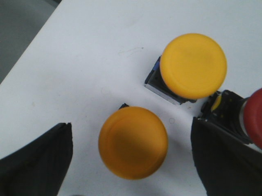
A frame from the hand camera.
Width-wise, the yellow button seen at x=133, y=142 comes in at 4 centimetres.
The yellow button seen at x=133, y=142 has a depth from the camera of 11 centimetres.
